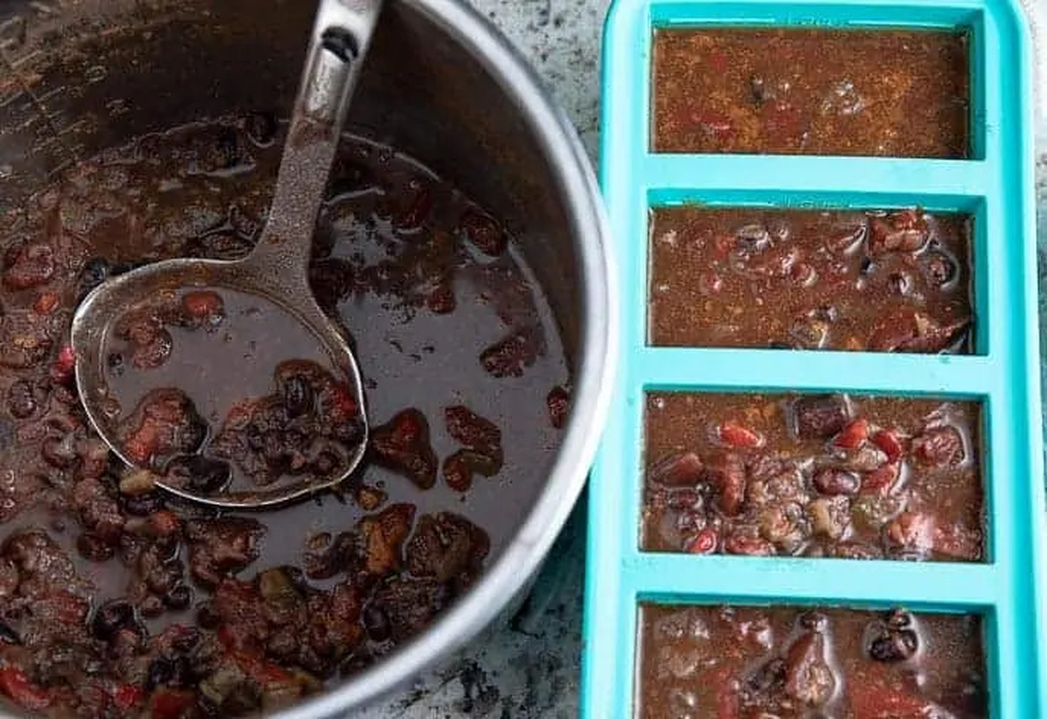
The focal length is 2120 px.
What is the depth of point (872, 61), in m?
0.527
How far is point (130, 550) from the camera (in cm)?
50.4
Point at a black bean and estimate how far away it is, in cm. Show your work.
Position in the image: (200, 472)
Edge pixels: (168, 468), (230, 477)
Size in the image = √((230 − 168)² + (477 − 468)²) = 63 px
Physical size ≈ 1.5 cm
Distance = focal length × physical size / size in the image = 2120 × 1.5 / 63 = 50.5 cm
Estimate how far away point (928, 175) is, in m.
0.514
